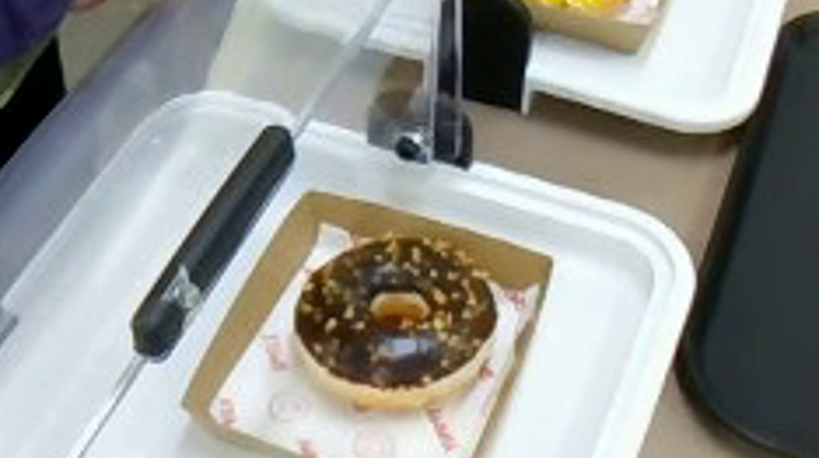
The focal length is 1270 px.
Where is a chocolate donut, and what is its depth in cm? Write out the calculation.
Location: (397, 316)
Endpoints: (295, 321), (495, 321)
Apparent size = 495 − 295 = 200 px
Actual size ≈ 9.1 cm
Depth = focal length × actual size / apparent size = 1270 × 9.1 / 200 = 57.8 cm
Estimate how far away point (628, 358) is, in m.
0.58
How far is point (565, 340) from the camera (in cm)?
59.5
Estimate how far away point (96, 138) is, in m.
0.63
